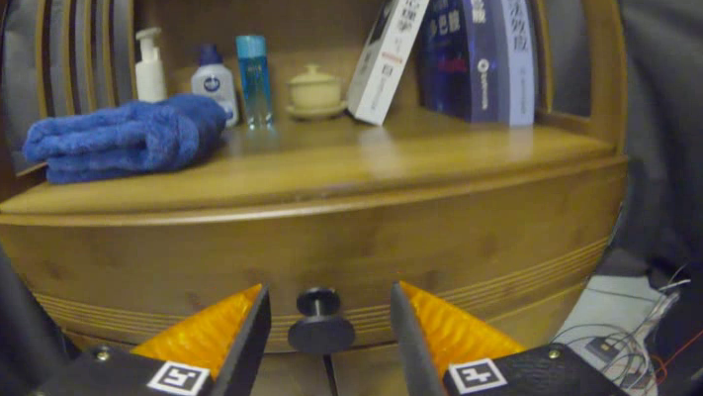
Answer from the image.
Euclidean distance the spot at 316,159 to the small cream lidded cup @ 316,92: 20 centimeters
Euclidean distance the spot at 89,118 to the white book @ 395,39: 32 centimeters
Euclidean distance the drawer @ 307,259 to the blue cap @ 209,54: 38 centimeters
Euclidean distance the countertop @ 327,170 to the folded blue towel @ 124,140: 16 centimeters
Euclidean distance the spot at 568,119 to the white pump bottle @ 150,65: 53 centimeters
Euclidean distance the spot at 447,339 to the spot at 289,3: 54 centimeters
